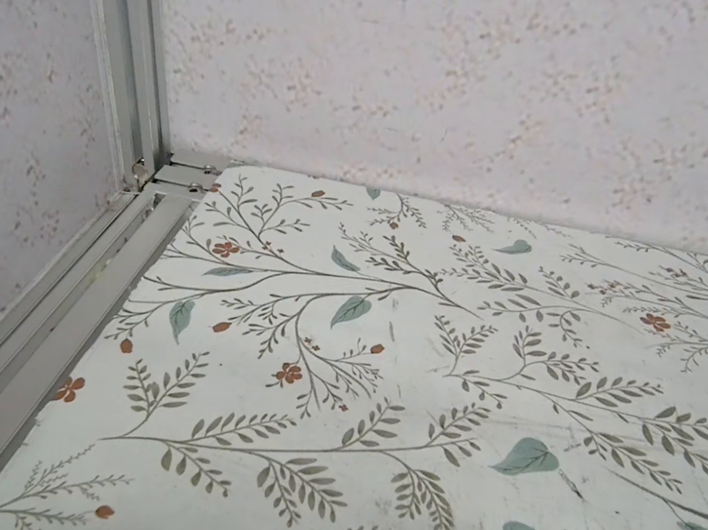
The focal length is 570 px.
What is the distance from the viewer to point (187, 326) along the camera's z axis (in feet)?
0.97

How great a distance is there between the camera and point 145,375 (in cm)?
26.6

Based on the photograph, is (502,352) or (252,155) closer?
(502,352)

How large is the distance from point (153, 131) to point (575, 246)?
1.068ft

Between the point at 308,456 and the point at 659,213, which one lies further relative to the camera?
the point at 659,213

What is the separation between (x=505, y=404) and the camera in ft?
0.95

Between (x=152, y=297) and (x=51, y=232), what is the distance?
0.338 feet

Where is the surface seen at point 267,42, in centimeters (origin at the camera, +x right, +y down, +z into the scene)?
(-6.8, -15.4, 44.7)

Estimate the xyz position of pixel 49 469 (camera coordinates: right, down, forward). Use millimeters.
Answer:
(-126, 79, 218)

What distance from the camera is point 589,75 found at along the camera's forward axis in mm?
420

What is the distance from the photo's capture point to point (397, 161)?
46.9 centimetres

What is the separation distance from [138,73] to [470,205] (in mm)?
271

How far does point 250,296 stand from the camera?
322 millimetres

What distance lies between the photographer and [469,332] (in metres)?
0.33

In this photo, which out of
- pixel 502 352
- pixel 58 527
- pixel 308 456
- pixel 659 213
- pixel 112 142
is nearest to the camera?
pixel 58 527

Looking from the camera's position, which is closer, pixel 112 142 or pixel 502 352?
pixel 502 352

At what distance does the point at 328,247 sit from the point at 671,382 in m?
0.21

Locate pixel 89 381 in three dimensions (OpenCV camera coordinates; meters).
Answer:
(-0.127, 0.052, 0.258)

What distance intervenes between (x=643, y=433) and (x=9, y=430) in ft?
0.98

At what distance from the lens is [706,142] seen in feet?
1.41

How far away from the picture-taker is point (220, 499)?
0.722 ft

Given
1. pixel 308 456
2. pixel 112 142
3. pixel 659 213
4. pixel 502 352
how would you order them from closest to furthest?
pixel 308 456 < pixel 502 352 < pixel 112 142 < pixel 659 213

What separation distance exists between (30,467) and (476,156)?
36.5 centimetres
